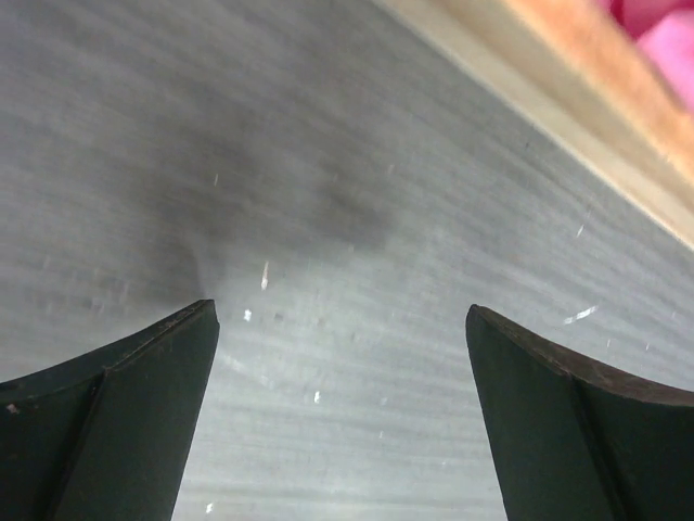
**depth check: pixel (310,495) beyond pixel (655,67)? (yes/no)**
yes

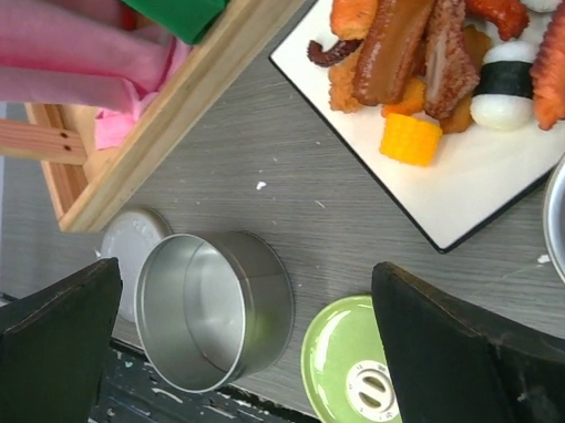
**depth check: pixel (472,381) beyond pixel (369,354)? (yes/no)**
no

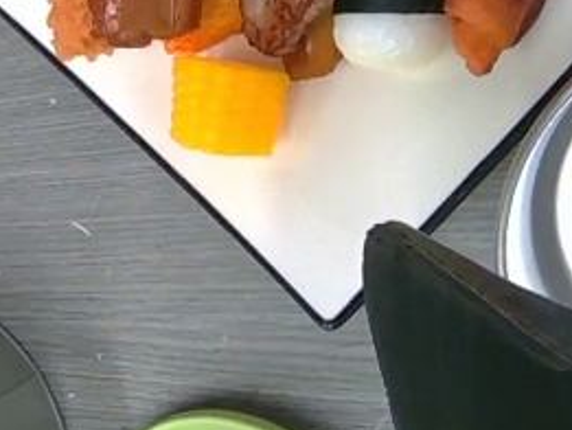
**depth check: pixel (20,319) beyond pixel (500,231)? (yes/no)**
yes

